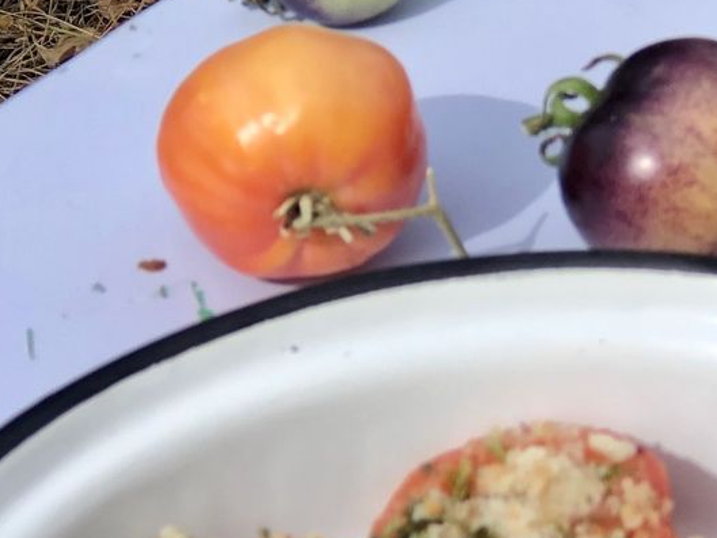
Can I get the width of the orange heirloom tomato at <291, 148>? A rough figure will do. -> around 60 millimetres
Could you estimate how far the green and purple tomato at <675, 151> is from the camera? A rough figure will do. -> around 743 millimetres
